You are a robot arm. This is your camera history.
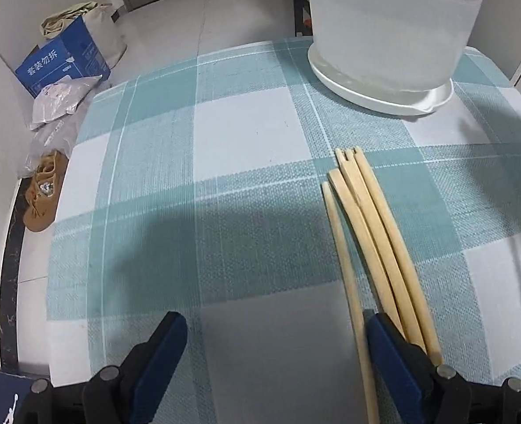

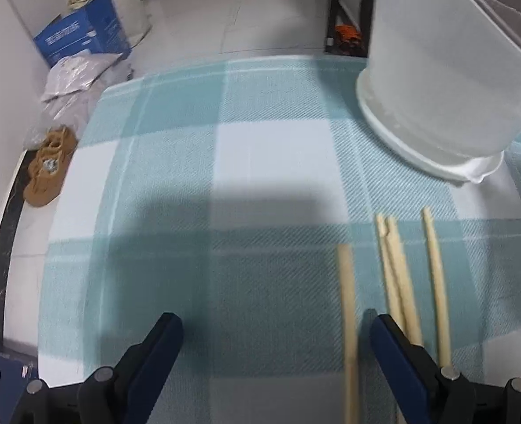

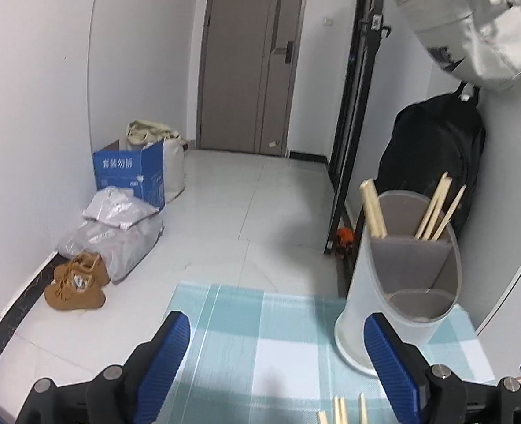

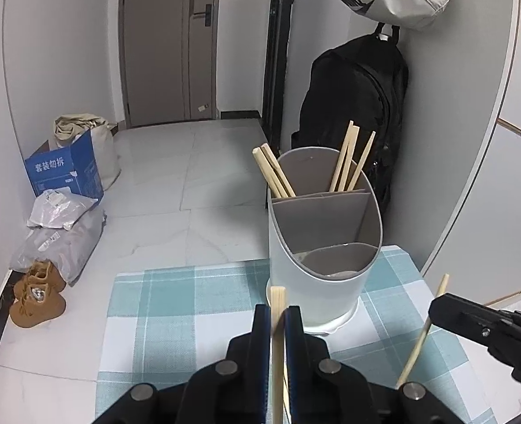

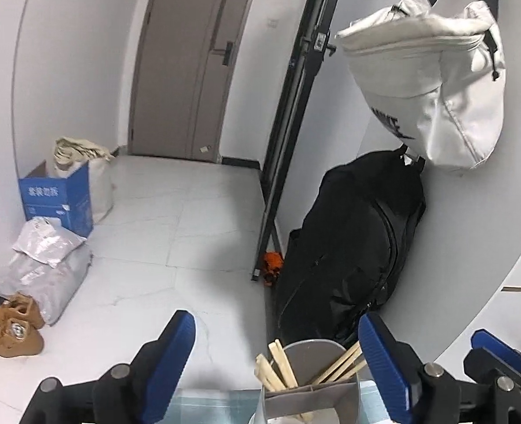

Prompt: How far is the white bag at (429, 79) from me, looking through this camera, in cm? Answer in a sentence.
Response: It's roughly 22.6 cm from the lens.

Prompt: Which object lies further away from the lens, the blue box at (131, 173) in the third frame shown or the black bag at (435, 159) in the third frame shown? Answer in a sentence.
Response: The blue box is farther.

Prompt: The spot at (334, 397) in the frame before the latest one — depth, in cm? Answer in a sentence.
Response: Its depth is about 6.0 cm.

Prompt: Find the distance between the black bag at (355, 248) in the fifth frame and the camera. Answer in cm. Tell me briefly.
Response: About 40.0 cm from the camera.

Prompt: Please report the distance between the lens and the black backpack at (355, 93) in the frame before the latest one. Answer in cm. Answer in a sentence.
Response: I'd say 38.8 cm.

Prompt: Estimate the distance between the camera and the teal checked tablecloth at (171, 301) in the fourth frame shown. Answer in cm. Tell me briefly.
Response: 31.3 cm or so.

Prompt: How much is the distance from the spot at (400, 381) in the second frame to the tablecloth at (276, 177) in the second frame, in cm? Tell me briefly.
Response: Straight line: 11.3 cm.

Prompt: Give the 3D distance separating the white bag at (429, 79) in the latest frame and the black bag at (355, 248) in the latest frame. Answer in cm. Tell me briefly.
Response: Around 27.0 cm, point to point.

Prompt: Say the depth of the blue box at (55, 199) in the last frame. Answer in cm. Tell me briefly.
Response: Looks like 90.3 cm.

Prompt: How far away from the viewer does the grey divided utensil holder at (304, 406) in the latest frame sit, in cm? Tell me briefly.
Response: Close to 24.1 cm.

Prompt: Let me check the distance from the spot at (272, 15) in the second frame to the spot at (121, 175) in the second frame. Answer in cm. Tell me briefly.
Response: About 130.4 cm apart.

